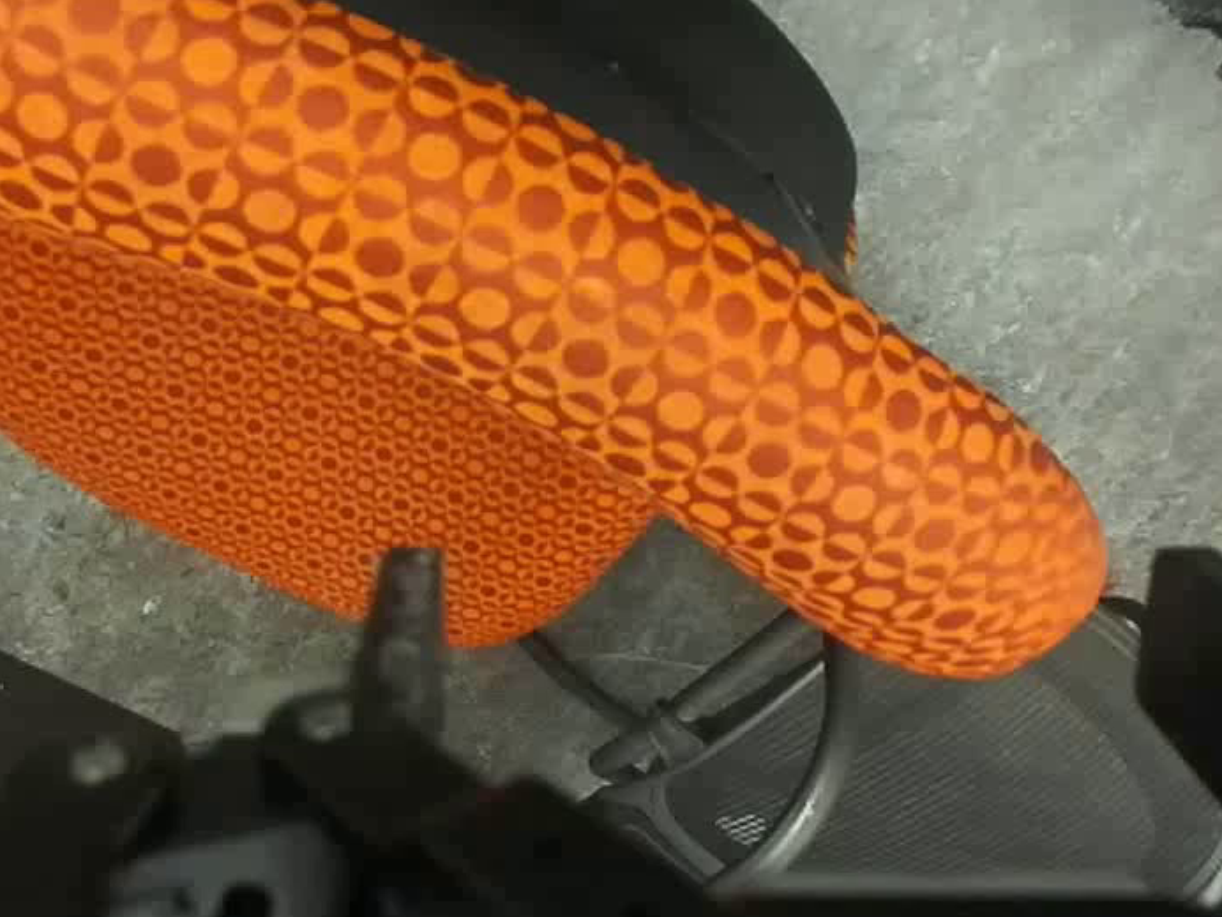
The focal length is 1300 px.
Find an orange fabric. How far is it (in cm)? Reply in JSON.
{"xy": [82, 78], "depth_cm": 32.1}
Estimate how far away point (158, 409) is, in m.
0.85
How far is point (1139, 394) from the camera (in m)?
1.39
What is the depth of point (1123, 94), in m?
1.22
